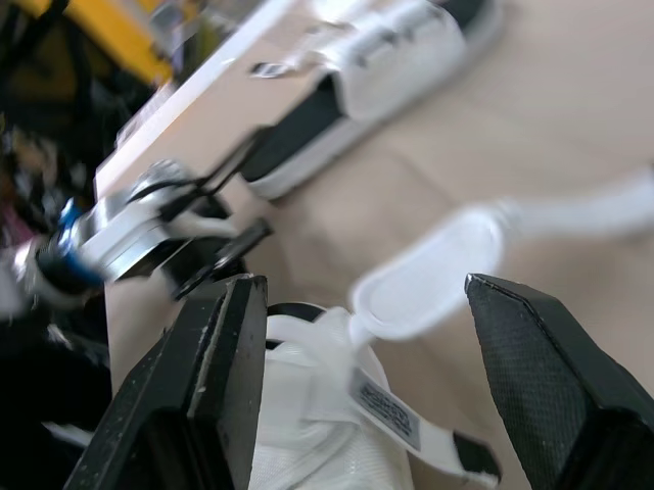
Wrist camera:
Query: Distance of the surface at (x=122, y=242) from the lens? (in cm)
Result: 22.6 cm.
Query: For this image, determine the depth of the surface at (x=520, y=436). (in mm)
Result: 76 mm.
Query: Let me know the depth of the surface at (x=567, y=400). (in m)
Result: 0.062 m.
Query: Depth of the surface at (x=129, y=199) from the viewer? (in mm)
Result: 259 mm.
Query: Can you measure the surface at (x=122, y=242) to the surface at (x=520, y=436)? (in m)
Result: 0.220 m.
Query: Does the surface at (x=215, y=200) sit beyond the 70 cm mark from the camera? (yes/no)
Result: No.
